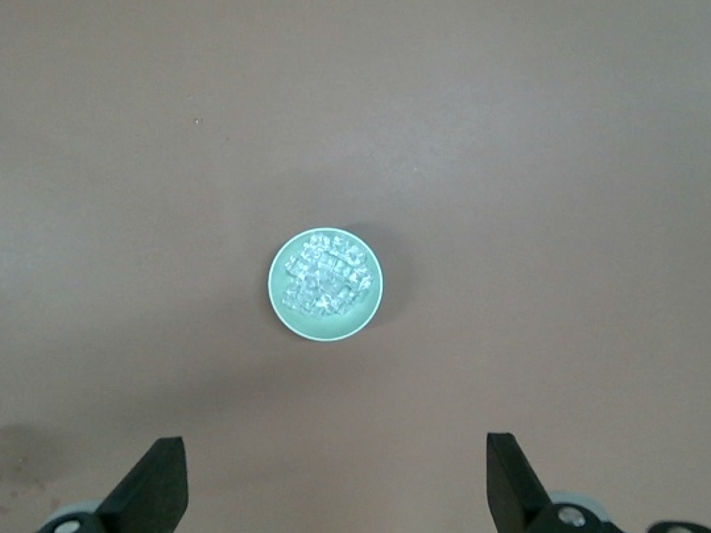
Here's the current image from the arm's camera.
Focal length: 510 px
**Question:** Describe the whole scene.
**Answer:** A small pale green bowl holding clear, ice-like pieces sits on a plain brownish-grey surface. Two dark gripper fingers reach in from the bottom left and bottom right. The rest of the surface is mostly empty, with soft shadows and a few small marks.

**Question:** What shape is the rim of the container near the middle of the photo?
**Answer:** Its rim is round, close to a circle.

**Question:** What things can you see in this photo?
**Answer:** A pale green bowl, a pile of clear ice-like cubes inside it, and two dark gripper fingers at the bottom edge.

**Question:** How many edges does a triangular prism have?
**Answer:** Nine edges

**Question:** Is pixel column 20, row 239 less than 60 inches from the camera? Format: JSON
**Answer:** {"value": true}

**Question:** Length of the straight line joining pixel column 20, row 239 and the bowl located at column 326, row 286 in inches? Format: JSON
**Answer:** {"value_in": 15.3}

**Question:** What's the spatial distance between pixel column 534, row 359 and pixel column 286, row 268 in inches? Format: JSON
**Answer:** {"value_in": 13.5}

